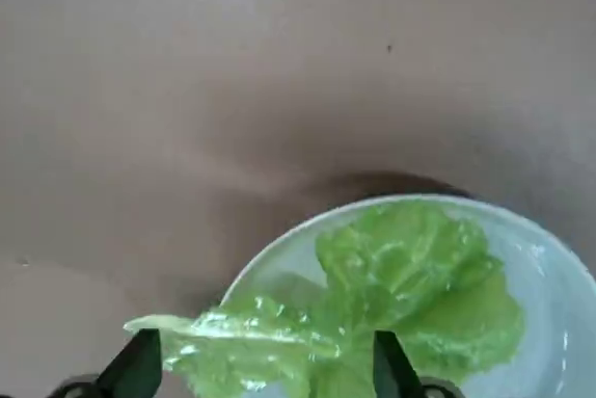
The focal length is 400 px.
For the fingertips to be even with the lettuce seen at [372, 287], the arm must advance 15 mm.
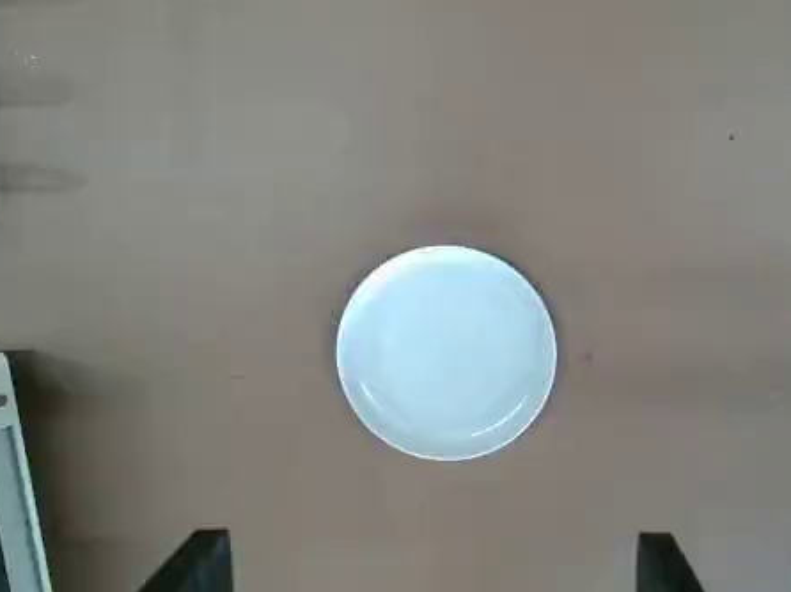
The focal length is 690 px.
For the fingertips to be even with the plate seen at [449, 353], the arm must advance 431 mm.
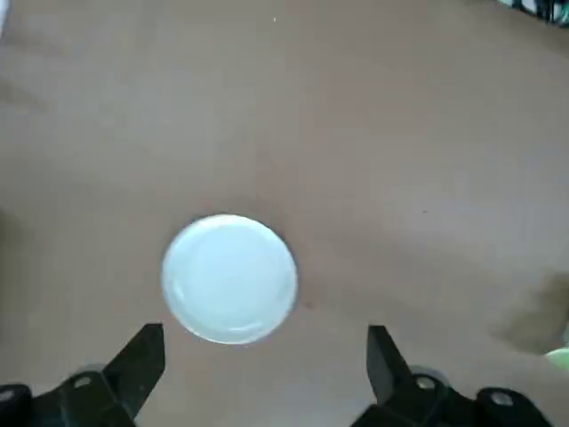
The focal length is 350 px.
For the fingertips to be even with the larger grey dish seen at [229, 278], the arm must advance 327 mm.
